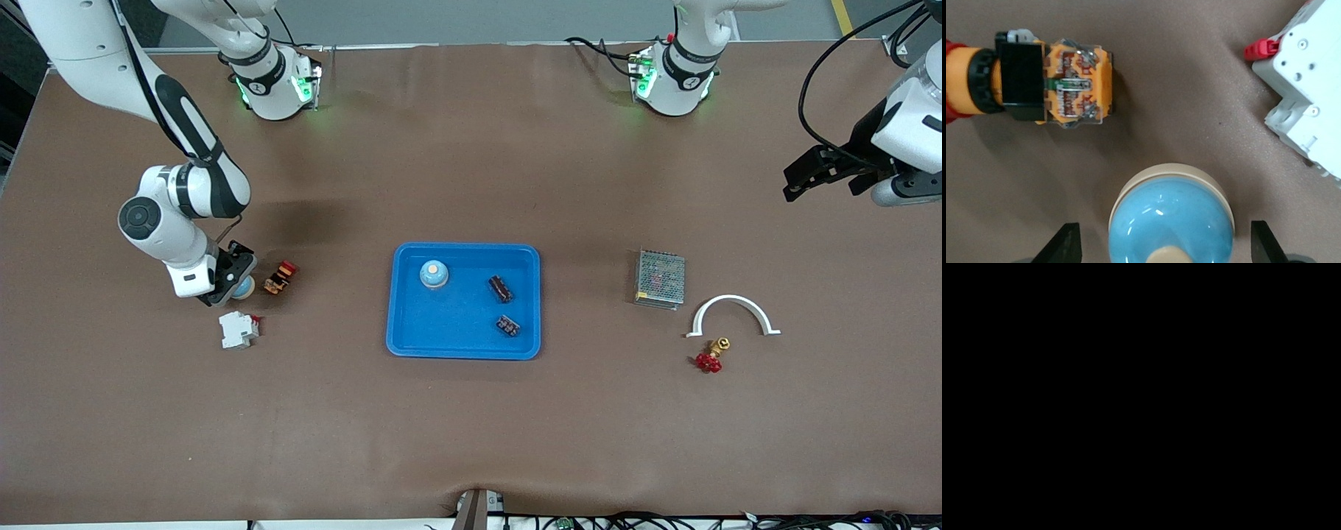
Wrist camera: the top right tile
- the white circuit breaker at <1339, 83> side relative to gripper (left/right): right
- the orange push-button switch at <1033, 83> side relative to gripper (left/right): left
